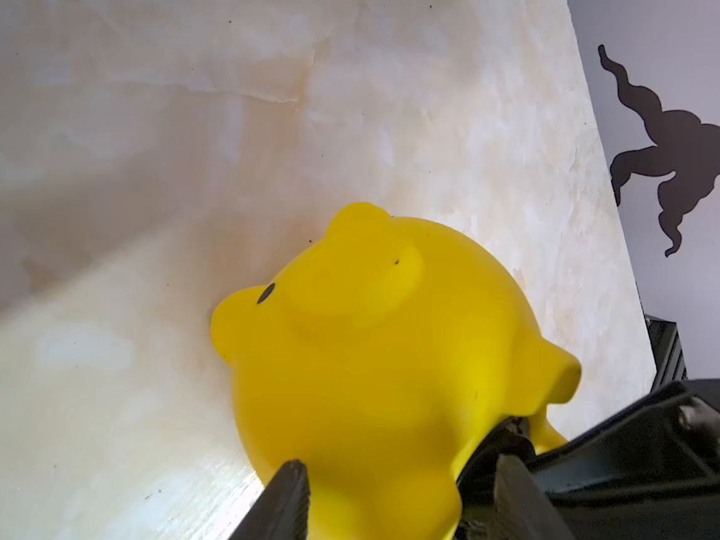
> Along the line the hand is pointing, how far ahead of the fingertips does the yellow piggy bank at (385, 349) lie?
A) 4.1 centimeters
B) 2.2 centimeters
B)
